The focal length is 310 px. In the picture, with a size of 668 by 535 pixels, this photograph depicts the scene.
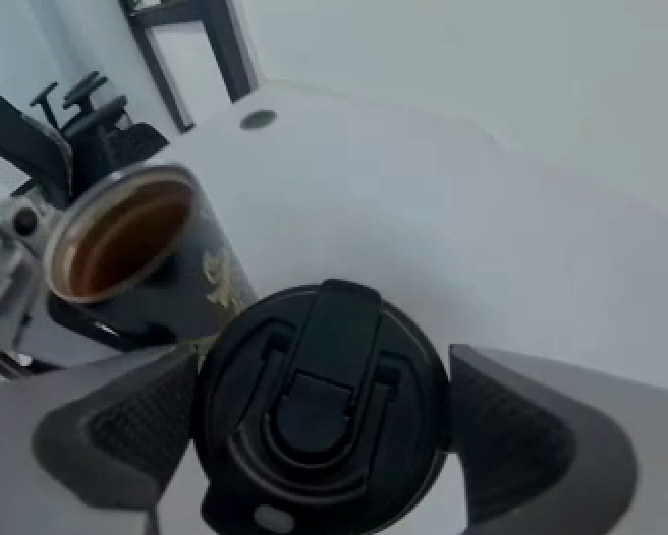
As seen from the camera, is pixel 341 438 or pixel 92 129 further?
pixel 92 129

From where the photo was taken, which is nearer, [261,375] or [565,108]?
[261,375]

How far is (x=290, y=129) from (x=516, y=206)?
1.106 ft

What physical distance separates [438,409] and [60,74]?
2671 millimetres

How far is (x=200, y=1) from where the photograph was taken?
2.557 ft

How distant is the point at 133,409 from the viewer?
0.075 metres

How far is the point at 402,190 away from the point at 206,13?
108.2cm

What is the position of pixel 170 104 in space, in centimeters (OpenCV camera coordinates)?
(-108.1, -103.0, 165.7)

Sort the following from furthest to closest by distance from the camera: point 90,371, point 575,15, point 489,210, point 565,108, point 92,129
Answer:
point 92,129, point 565,108, point 575,15, point 489,210, point 90,371

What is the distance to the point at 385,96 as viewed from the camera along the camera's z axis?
78.8cm

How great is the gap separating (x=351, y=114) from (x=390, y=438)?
17.74 inches

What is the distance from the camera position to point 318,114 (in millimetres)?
453

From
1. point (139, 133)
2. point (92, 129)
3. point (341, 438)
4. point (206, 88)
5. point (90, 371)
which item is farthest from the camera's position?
point (206, 88)

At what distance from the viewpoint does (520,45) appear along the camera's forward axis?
47.4 cm

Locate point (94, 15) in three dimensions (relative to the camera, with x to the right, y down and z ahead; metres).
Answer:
(-1.317, -1.308, 1.028)

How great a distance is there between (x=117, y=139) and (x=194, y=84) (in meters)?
0.555

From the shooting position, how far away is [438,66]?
62.3 centimetres

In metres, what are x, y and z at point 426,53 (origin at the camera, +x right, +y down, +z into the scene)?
(0.235, -0.508, 0.616)

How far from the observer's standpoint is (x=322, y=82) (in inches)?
35.13

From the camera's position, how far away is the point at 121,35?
1200 mm

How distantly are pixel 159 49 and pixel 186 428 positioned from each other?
202.4 centimetres

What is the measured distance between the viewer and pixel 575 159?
58.2cm

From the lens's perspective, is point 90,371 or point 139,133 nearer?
point 90,371
